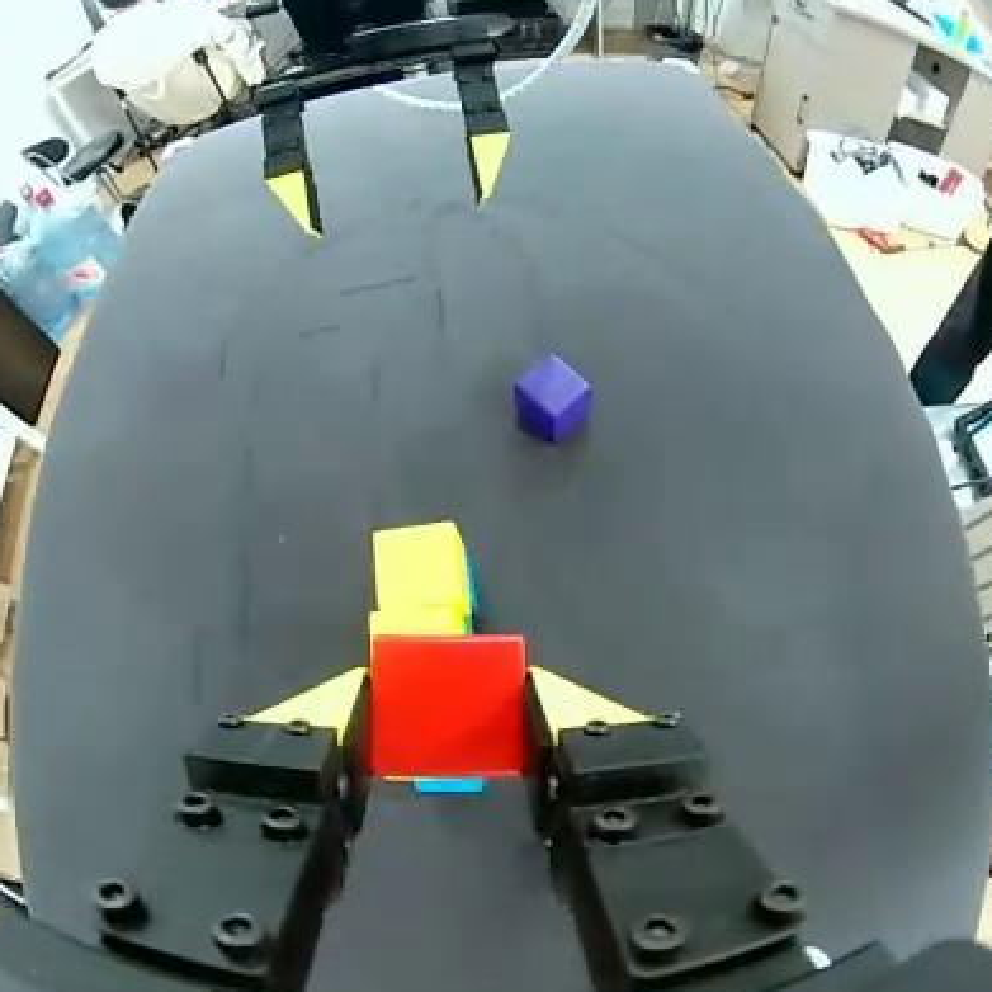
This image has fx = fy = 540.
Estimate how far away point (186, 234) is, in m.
0.448
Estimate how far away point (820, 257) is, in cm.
33.1
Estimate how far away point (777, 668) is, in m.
0.229
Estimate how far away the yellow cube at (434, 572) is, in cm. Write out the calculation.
Actual size ≈ 3.3 cm
Edge pixels: (376, 572), (468, 572)
Size in the image = 468 − 376 = 92 px
Depth = focal length × actual size / size in the image = 540 × 3.3 / 92 = 19.4 cm
